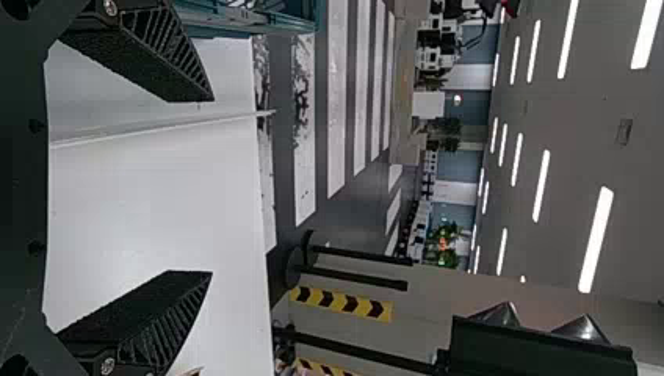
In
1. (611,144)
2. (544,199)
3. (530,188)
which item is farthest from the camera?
(530,188)

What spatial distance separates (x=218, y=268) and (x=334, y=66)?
287.2 centimetres

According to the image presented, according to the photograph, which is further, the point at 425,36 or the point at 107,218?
the point at 425,36

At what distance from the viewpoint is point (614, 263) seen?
10.369 feet

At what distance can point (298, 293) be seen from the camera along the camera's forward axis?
2.630 metres

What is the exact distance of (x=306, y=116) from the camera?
2.637 metres

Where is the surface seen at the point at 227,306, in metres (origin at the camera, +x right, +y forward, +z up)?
(-0.170, 0.552, -0.196)

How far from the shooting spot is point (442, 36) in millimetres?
8553

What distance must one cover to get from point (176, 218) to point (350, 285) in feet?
7.910

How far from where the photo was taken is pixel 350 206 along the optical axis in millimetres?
4119

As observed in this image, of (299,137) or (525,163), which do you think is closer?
(299,137)

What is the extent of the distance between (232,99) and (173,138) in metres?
0.131

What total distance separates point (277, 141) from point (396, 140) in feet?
15.670

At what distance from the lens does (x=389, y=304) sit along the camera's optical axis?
243.9cm

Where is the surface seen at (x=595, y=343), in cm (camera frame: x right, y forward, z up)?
(112.5, 143.5, -67.3)

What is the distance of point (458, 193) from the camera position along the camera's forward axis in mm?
13716

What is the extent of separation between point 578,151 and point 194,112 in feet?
16.804

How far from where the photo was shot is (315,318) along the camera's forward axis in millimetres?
2627

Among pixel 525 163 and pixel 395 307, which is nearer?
pixel 395 307

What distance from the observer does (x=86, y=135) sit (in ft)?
0.935

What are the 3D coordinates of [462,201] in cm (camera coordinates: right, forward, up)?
(527.4, 1370.2, -60.0)

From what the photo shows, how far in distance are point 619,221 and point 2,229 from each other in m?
4.161

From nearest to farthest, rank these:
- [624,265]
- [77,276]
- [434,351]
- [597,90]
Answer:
[77,276]
[434,351]
[624,265]
[597,90]
